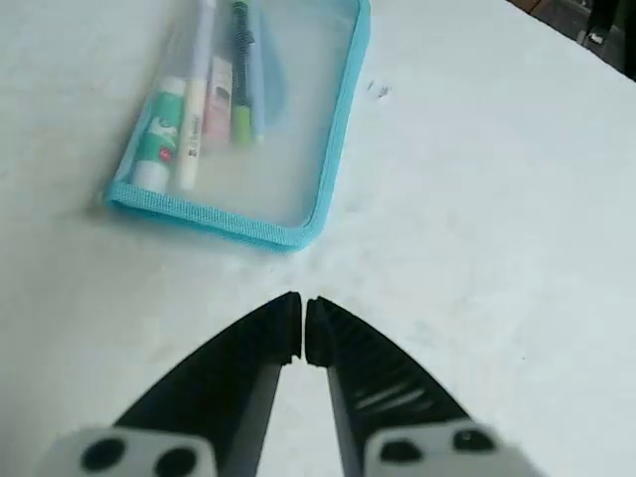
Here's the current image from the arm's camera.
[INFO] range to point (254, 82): 12.5 inches
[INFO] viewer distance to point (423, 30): 14.6 inches
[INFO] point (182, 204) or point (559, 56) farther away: point (559, 56)
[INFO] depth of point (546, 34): 16.0 inches
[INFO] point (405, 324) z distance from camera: 11.3 inches
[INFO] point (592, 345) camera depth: 12.3 inches
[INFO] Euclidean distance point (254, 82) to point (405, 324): 7.7 inches
